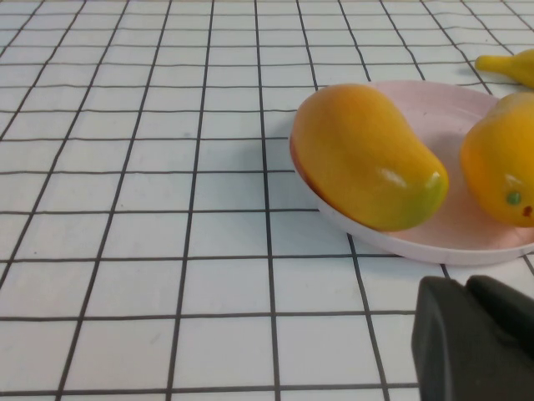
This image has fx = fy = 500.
- How far does the camera sit from the fruit seen at (359, 154), in inches? No need to be exact. Write numbers in words.
- eleven inches
- How far is the pink plate seen at (460, 234) from the fruit seen at (359, 154), in inches? No need to be exact. Write numbers in words.
- three inches
